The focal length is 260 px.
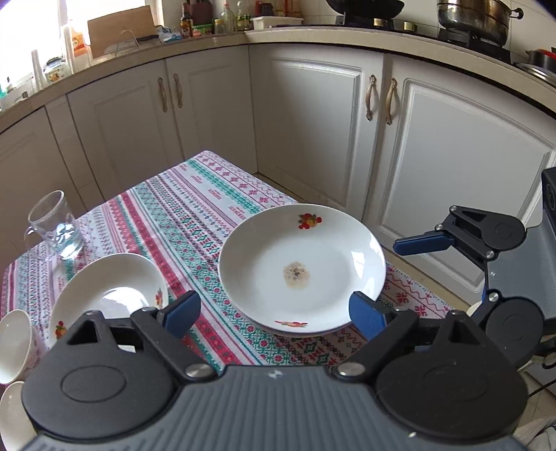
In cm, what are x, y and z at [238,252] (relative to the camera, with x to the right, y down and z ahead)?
(-4.3, 2.2, 30.0)

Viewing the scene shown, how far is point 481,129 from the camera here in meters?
0.441

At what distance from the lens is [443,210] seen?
0.648 meters

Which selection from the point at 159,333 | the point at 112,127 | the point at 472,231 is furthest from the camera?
the point at 112,127

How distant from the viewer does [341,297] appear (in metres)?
0.269

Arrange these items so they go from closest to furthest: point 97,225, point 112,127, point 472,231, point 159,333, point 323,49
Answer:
1. point 159,333
2. point 472,231
3. point 97,225
4. point 323,49
5. point 112,127

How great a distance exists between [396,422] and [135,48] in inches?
56.33

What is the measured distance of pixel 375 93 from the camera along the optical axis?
61.9 centimetres

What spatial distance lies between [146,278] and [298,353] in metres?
0.198

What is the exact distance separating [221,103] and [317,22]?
73.0 centimetres

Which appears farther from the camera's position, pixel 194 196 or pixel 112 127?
pixel 112 127

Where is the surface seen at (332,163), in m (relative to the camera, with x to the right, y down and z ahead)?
(0.209, -0.258, 0.909)

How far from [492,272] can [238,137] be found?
115.7cm

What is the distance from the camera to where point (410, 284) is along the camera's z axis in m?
0.279

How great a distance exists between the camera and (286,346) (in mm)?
241

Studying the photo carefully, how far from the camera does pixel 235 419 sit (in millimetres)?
41

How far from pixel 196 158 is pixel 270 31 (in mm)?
597

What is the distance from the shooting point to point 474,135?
0.465 metres

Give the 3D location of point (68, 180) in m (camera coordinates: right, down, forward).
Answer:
(-0.748, -0.192, 0.700)

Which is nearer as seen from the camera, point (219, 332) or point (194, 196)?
point (219, 332)

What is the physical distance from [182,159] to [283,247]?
0.856m

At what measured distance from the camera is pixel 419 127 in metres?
0.585
